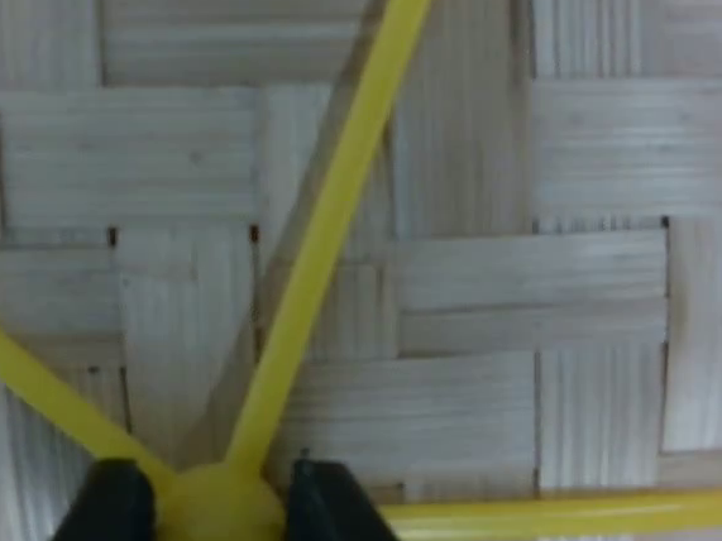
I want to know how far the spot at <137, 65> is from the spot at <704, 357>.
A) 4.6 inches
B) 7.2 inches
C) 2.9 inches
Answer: C) 2.9 inches
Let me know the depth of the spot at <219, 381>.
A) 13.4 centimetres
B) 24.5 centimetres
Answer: A) 13.4 centimetres
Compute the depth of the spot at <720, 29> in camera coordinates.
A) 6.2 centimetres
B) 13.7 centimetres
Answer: B) 13.7 centimetres
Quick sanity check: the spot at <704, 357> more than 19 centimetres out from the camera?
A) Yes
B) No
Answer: B) No
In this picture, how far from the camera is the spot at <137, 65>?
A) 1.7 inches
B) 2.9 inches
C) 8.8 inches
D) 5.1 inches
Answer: D) 5.1 inches
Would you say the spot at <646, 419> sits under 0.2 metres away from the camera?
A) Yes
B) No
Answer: A) Yes
